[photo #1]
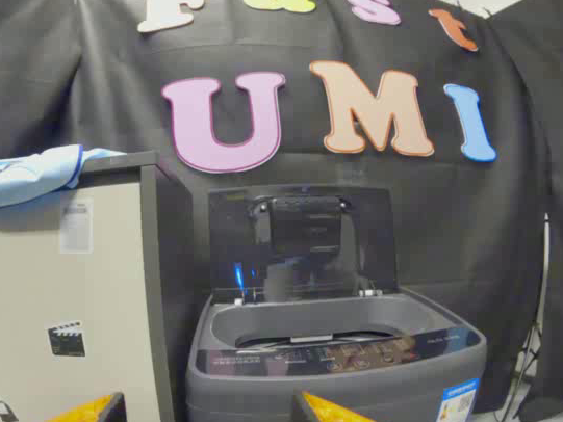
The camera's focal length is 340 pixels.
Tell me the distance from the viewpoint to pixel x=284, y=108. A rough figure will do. 82 cm, roughly.
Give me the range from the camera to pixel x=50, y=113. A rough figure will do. That's 66 cm.
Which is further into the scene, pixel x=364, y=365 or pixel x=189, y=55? Pixel x=189, y=55 is deeper.
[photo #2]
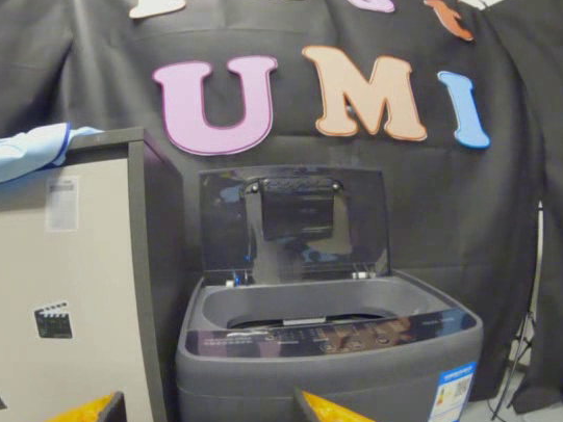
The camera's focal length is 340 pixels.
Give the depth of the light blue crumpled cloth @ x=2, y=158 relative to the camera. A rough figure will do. It's 21 cm away.
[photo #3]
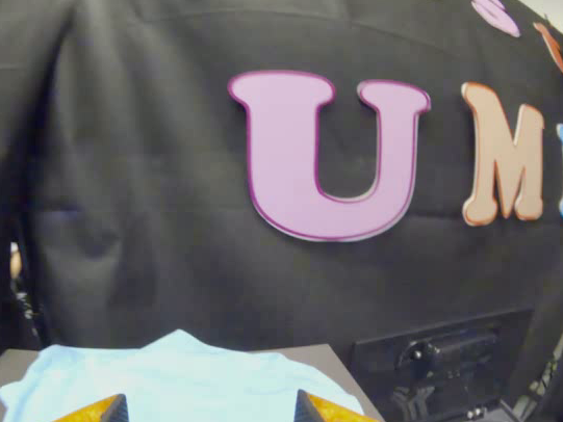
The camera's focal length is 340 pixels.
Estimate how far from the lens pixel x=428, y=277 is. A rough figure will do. Approximately 58 cm.
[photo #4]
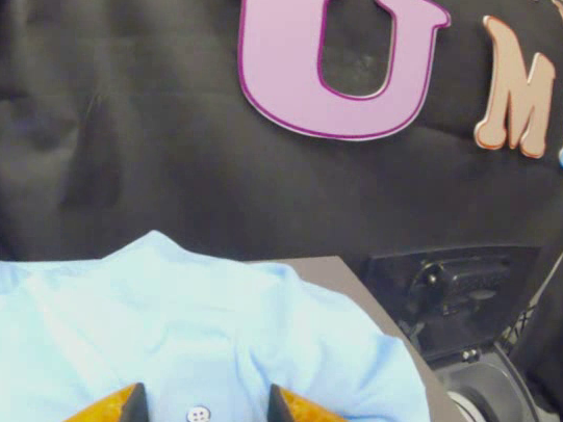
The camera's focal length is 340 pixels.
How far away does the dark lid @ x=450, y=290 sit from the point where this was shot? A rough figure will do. Looks like 37 cm.
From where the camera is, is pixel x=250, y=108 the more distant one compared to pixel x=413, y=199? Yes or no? No
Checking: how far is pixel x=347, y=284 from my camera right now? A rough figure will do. The camera is 28 cm from pixel x=347, y=284.
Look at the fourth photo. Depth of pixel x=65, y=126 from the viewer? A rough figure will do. It's roughly 33 cm from the lens.
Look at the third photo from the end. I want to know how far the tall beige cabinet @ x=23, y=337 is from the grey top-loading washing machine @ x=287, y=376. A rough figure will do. That's roughly 27 cm.
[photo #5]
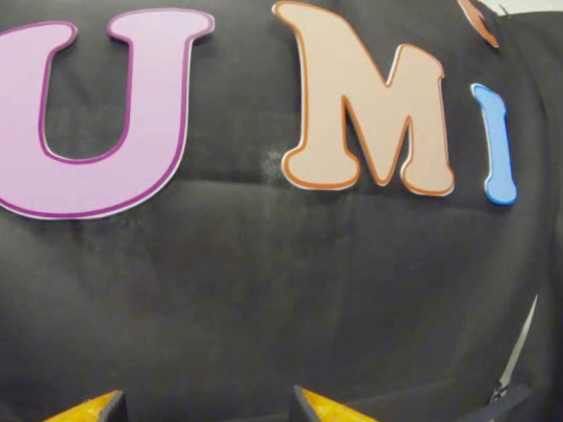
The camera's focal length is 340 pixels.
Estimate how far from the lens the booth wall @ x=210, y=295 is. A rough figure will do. Maybe 28 cm.
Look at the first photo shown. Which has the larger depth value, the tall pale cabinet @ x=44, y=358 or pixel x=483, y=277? Pixel x=483, y=277 sits farther back.
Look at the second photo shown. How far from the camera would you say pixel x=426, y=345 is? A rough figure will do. Pixel x=426, y=345 sits about 32 cm away.
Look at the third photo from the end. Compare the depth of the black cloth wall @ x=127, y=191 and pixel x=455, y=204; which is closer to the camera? Looks like the black cloth wall @ x=127, y=191.
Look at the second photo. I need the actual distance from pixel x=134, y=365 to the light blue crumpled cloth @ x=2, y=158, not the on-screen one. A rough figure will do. approx 25 cm
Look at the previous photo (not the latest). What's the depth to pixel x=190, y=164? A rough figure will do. 42 cm from the camera.
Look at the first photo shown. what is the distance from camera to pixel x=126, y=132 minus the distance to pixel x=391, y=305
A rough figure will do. Estimated 23 cm.
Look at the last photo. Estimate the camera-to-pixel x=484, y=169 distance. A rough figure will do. 40 cm or so.
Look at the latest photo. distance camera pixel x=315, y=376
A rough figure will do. Maybe 32 cm.
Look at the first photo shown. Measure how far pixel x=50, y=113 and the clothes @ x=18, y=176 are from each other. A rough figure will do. Roughly 60 cm in a straight line.
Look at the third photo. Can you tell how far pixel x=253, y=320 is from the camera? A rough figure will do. It's about 53 cm away.
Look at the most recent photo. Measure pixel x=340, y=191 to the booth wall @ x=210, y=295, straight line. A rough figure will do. About 16 cm apart.
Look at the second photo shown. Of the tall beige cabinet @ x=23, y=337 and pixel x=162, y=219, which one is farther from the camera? Pixel x=162, y=219 sits farther back.
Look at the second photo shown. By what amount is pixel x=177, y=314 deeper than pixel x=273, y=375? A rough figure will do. 10 cm, approximately.
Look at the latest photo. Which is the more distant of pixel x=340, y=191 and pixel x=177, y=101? Pixel x=340, y=191 sits farther back.
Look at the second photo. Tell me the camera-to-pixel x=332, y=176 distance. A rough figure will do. Close to 62 cm.
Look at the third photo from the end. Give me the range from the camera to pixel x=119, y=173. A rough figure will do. Roughly 45 cm from the viewpoint.
